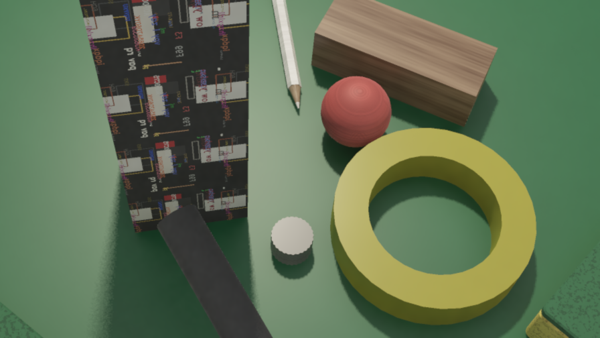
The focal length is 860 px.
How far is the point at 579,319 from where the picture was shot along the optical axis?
445mm

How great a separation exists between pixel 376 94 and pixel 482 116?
86 millimetres

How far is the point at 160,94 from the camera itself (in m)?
0.387

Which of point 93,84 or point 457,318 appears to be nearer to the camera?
point 457,318

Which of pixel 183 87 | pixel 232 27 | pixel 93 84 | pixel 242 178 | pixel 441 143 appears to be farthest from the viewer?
pixel 93 84

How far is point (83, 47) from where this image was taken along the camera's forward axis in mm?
561

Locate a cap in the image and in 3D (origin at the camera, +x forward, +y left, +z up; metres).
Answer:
[291,241], at (0.482, 0.005, -0.040)

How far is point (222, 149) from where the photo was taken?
0.435 metres

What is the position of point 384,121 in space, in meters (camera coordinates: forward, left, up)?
(0.509, -0.050, 0.028)

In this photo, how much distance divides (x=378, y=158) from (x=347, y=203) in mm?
36

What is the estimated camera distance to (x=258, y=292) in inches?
18.93

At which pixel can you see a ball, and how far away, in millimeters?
(355, 111), 500 millimeters

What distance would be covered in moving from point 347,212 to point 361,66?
108 millimetres

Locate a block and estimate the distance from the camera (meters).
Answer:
[404, 56], 0.531 meters

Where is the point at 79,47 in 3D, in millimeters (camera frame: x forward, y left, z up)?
(561, 144, 79)

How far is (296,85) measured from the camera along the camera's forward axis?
546mm

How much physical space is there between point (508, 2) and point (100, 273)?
33.5 cm

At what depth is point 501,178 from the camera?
500 millimetres

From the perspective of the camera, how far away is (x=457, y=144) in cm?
51.0

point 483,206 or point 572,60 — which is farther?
point 572,60
